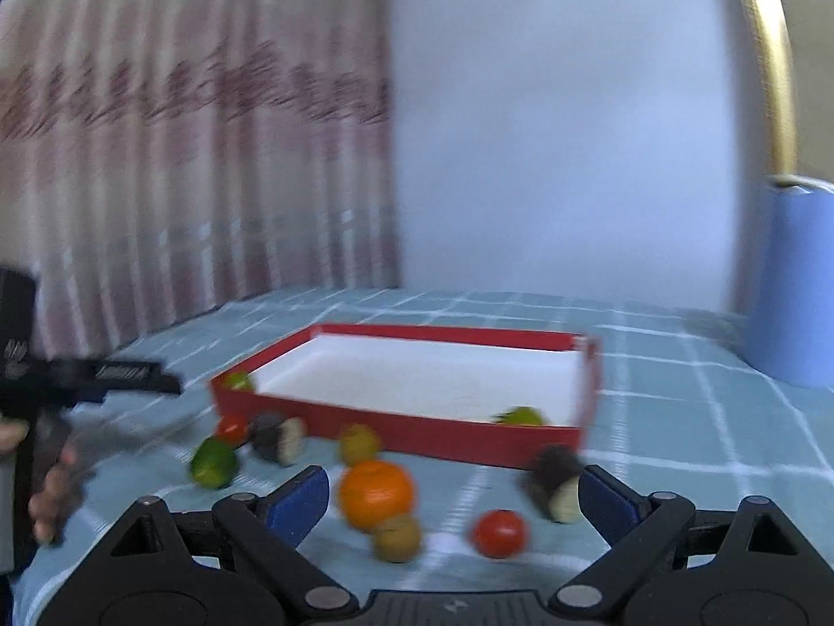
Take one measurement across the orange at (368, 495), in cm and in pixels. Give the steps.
Actual size ≈ 4.2 cm
Edge pixels: (339, 509), (409, 476)
Size in pixels = sqrt((409 - 339)^2 + (509 - 476)^2) = 77 px
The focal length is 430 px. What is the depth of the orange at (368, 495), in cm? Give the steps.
Depth = focal length * actual size / size in pixels = 430 * 4.2 / 77 = 23.5 cm
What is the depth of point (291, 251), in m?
1.197
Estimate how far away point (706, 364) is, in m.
0.425
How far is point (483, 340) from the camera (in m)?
0.448
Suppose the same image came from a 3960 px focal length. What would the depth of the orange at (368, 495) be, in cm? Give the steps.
Depth = focal length * actual size / size in pixels = 3960 * 4.2 / 77 = 216.0 cm
